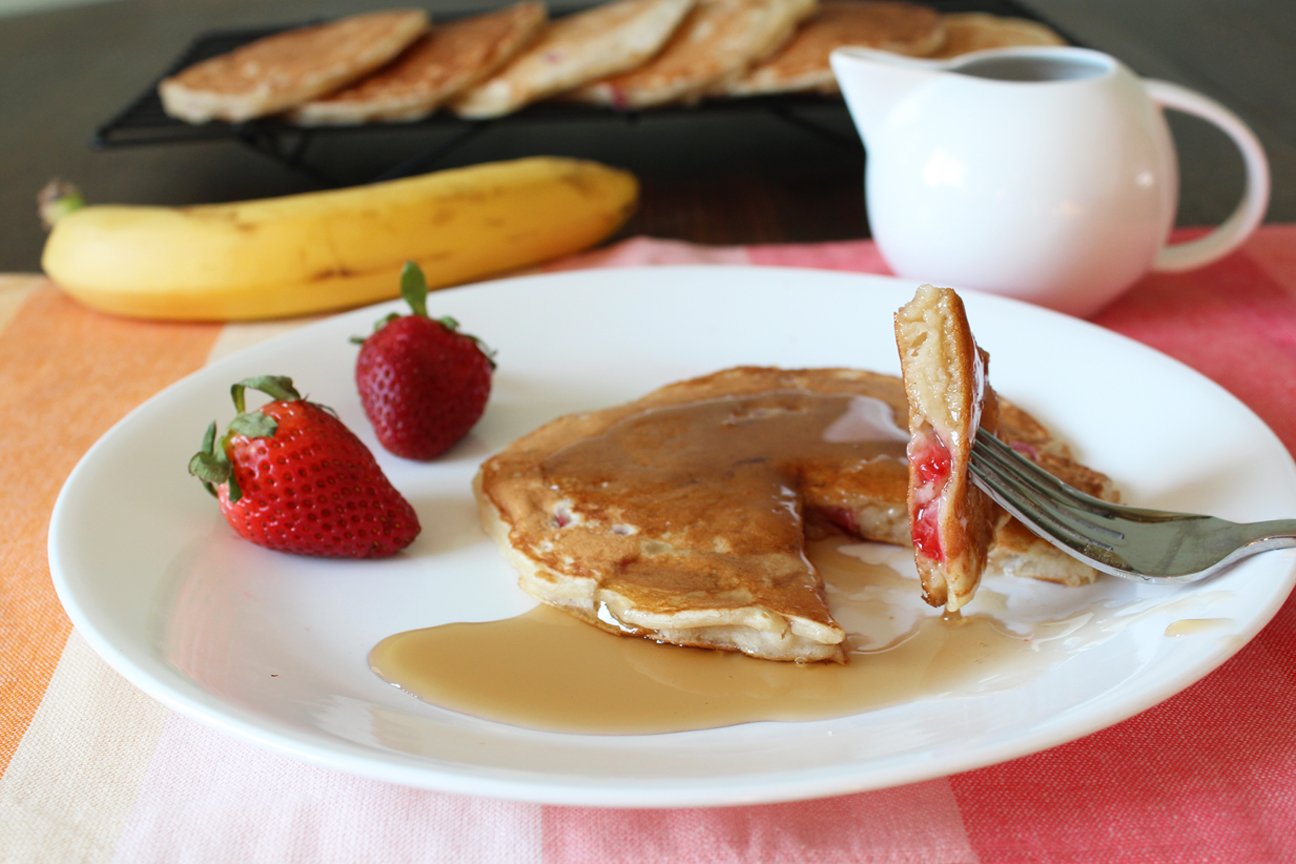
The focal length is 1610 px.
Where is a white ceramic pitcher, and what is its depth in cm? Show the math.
Location: (1030, 172)
Edge pixels: (863, 137), (1264, 211)
Size in the image = sqrt((1264 - 863)**2 + (211 - 137)**2) = 408 px
Real size ~ 10.8 cm
Distance = focal length * real size / size in the image = 1610 * 10.8 / 408 = 42.6 cm
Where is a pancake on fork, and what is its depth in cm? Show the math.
Location: (945, 443)
Edge pixels: (937, 288), (955, 609)
Size in the image = sqrt((955 - 937)**2 + (609 - 288)**2) = 322 px
Real size ~ 5.9 cm
Distance = focal length * real size / size in the image = 1610 * 5.9 / 322 = 29.5 cm
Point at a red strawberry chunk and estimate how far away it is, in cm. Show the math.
Location: (928, 492)
Edge pixels: (928, 435), (928, 557)
Size in the image = 557 - 435 = 122 px
Real size ~ 2.2 cm
Distance = focal length * real size / size in the image = 1610 * 2.2 / 122 = 29.0 cm
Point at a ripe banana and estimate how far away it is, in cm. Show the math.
Location: (332, 240)
Edge pixels: (52, 276), (633, 204)
Size in the image = sqrt((633 - 52)**2 + (276 - 204)**2) = 585 px
Real size ~ 17.1 cm
Distance = focal length * real size / size in the image = 1610 * 17.1 / 585 = 47.1 cm
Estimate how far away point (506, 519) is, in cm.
33.9
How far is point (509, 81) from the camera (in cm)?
52.7
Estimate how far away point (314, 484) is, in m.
0.324
